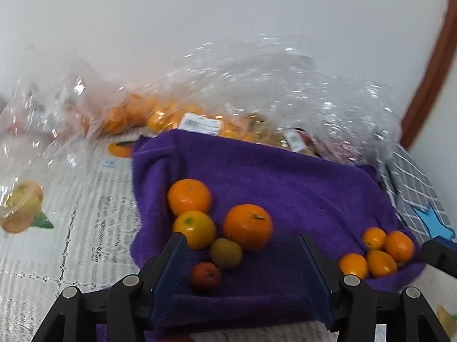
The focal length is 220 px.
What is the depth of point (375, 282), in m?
0.16
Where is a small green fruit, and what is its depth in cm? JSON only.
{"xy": [226, 251], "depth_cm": 16.5}
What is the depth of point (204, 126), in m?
0.31
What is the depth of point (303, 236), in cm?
10.4
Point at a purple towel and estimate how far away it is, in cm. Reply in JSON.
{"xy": [281, 182], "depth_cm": 29.9}
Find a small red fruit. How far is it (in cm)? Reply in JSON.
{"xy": [205, 277], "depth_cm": 14.4}
